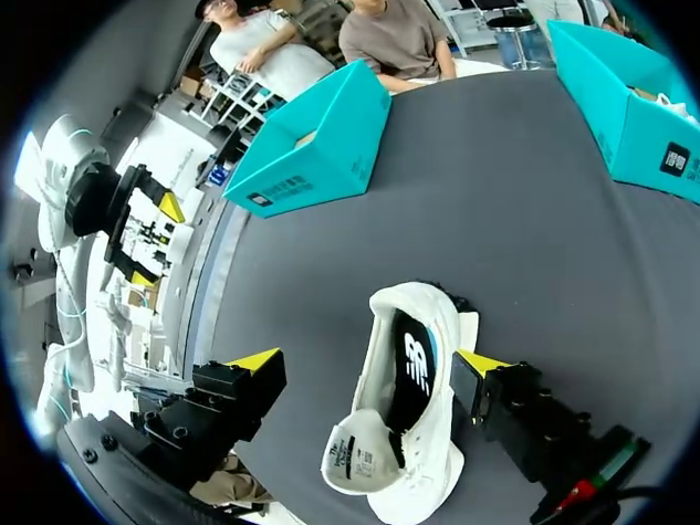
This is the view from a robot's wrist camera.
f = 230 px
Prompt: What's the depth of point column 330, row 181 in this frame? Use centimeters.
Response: 38.0 centimeters.

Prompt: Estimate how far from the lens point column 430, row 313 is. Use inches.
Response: Approximately 6.3 inches.

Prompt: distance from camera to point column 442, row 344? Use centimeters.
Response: It's roughly 15.5 centimeters from the lens.

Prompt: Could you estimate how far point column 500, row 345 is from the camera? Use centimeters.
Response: 19.2 centimeters or so.

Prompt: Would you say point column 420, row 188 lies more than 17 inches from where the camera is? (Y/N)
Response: N

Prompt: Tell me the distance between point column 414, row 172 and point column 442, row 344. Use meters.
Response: That's roughly 0.279 meters.

